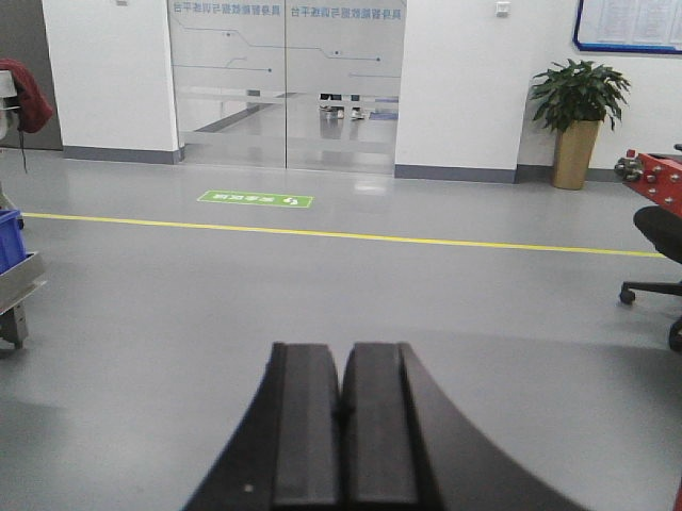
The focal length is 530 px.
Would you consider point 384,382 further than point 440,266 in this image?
No

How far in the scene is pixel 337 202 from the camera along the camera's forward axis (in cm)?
349.7

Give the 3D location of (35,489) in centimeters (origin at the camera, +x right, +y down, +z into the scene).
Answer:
(-72.4, 59.2, 124.3)

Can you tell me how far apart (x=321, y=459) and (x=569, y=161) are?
430.5 cm

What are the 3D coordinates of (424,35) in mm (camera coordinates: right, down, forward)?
(613, -1521, 3933)

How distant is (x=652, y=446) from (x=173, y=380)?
1390 mm

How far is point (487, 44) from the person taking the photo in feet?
12.84

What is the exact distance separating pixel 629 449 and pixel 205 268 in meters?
1.79

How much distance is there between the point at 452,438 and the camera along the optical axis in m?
0.08

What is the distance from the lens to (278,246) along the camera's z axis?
8.931 ft

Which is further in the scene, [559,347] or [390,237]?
[390,237]

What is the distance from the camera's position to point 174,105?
4319 millimetres

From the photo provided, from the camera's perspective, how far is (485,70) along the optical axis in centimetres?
397.3

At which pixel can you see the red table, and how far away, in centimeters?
(652, 176), 130.1 centimeters

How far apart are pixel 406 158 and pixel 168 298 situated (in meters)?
2.56

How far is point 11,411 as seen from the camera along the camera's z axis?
58.86 inches

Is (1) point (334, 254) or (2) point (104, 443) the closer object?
(2) point (104, 443)

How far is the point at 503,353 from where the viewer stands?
184.6 centimetres
